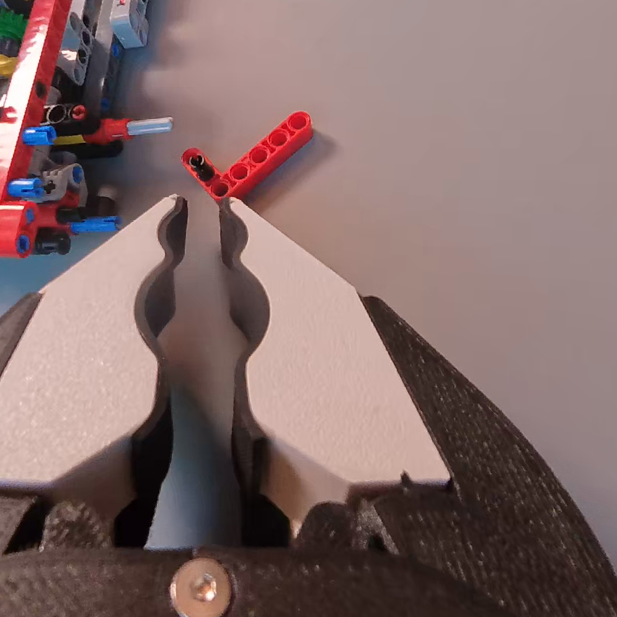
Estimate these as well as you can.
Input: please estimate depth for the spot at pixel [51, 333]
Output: ~3.2 inches
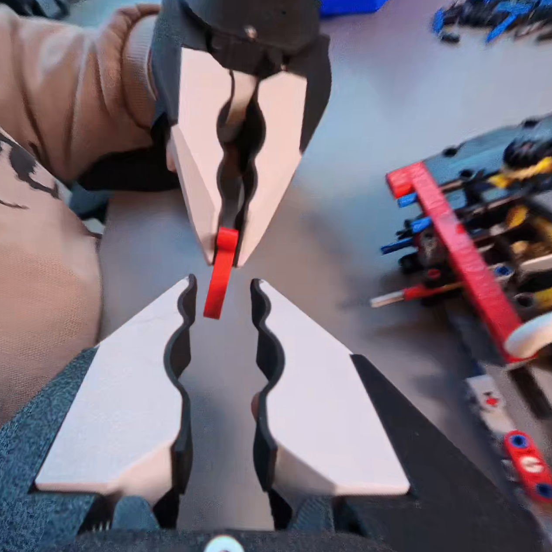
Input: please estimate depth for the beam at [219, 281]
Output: ~6.1 inches
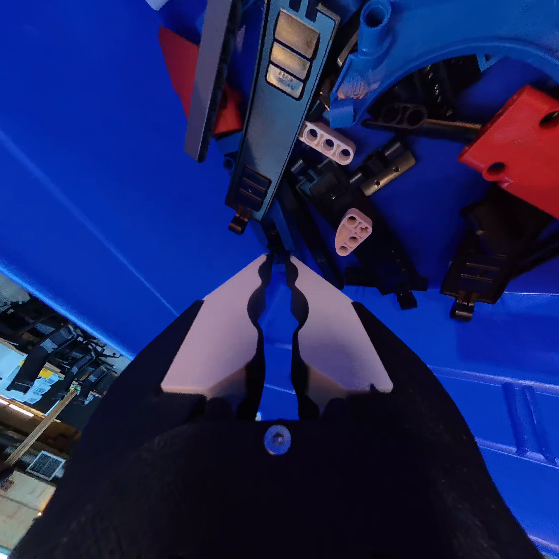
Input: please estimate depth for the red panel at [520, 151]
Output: ~3.0 inches
